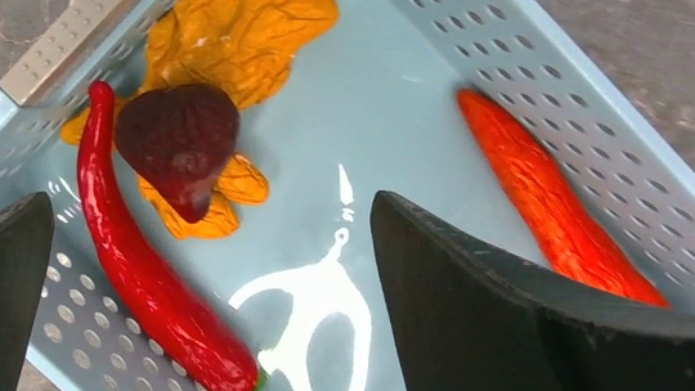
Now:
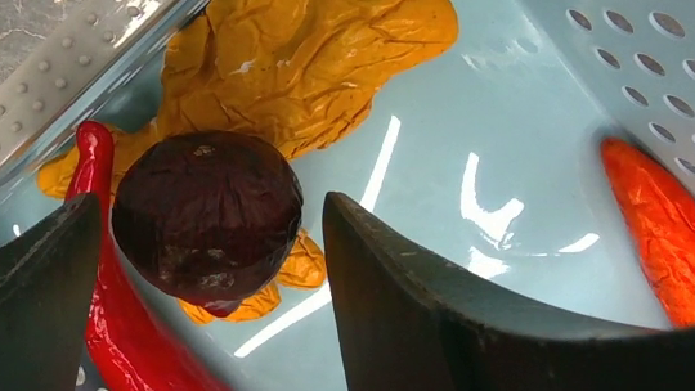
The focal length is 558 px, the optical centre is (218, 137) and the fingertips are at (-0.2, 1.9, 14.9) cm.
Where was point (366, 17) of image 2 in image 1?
[274, 3]
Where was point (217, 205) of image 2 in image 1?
[181, 111]
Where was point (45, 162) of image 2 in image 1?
[66, 119]
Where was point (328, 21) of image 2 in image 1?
[251, 7]
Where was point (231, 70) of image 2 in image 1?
[191, 45]
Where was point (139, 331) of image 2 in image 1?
[133, 239]
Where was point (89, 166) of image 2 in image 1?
[97, 110]
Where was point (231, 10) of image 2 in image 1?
[188, 5]
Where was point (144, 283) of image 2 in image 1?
[136, 200]
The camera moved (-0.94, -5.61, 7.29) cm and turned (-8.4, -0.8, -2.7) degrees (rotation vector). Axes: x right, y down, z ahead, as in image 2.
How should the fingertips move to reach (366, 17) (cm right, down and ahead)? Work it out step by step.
In image 1: (274, 3)
Lens distortion: small
Without the rotation = (274, 3) rotated by (8.4, 0.8, 2.7) degrees = (293, -84)
Disparity in y = -84 - 17 = -101 px
Pixels from centre = -84 - 137 = -221 px
Depth = (focal length × move down - pixels from centre × move ahead) / disparity = (558 × (-5.61) - (-221) × 7.29) / (-101) = (-3130.38 - (-1611.09)) / (-101) = -1519.29 / (-101) = 15.0 cm
Right of the camera = (x - centre x) × depth / focal length = (366 - 218) × 15.0 / 558 = 4.0 cm
Down from the camera = (y - centre y) × depth / focal length = (17 - 137) × 15.0 / 558 = -3.2 cm
Offset = (right, down, depth) - fingertips = (4.0, -3.2, 15.0) - (-0.2, 1.9, 14.9) = (4.2, -5.1, 0.1) cm
If I closed now, would that point be between the fingertips? no
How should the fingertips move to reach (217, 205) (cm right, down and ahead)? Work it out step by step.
In image 1: (181, 111)
Lens distortion: small
Without the rotation = (181, 111) rotated by (8.4, 0.8, 2.7) degrees = (191, 26)
Disparity in y = 26 - 205 = -179 px
Pixels from centre = 26 - 137 = -111 px
Depth = (focal length × move down - pixels from centre × move ahead) / disparity = (558 × (-5.61) - (-111) × 7.29) / (-179) = (-3130.38 - (-809.19)) / (-179) = -2321.19 / (-179) = 13.0 cm
Right of the camera = (x - centre x) × depth / focal length = (217 - 218) × 13.0 / 558 = 0.0 cm
Down from the camera = (y - centre y) × depth / focal length = (205 - 137) × 13.0 / 558 = 1.6 cm
Offset = (right, down, depth) - fingertips = (0.0, 1.6, 13.0) - (-0.2, 1.9, 14.9) = (0.2, -0.3, -1.9) cm
If I closed now, would that point be between the fingertips? maybe
